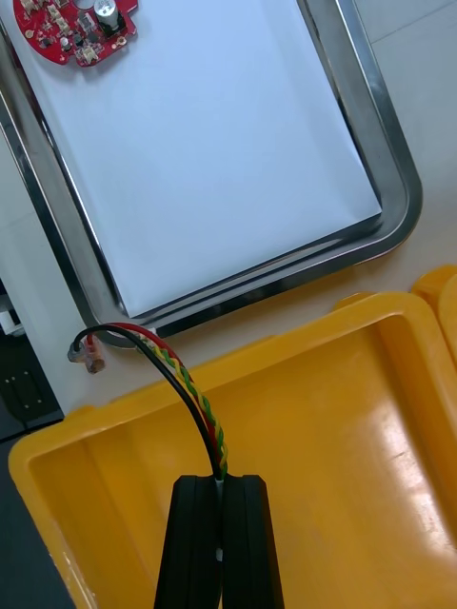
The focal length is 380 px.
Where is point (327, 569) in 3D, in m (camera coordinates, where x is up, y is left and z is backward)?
(-0.228, -0.092, -0.319)

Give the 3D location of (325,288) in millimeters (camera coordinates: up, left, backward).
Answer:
(12, -81, -292)

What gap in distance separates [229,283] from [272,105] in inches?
5.38

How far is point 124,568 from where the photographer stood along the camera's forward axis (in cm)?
31.5

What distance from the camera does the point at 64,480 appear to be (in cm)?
29.1

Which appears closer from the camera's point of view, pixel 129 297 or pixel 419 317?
pixel 419 317

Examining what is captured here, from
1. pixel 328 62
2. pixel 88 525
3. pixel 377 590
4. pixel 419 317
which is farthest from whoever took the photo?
pixel 377 590

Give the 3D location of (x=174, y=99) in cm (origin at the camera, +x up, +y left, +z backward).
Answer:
(15.7, 3.5, -28.6)

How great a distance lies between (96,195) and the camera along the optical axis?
0.303 meters

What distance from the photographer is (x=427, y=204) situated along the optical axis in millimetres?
277

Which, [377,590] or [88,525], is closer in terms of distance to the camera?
[88,525]

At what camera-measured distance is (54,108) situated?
29.8 centimetres

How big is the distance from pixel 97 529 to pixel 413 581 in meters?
0.268

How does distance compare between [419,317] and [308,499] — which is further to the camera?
[308,499]

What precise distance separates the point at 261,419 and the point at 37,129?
29.2cm

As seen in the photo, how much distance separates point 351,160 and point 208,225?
11.7cm

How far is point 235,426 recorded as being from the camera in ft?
1.025

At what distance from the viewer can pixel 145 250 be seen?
0.303m

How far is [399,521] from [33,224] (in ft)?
1.291

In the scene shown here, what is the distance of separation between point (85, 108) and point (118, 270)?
131 millimetres

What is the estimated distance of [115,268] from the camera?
30.8 centimetres

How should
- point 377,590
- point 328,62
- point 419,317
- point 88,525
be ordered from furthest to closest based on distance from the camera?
point 377,590
point 88,525
point 328,62
point 419,317

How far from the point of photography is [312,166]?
0.280 m
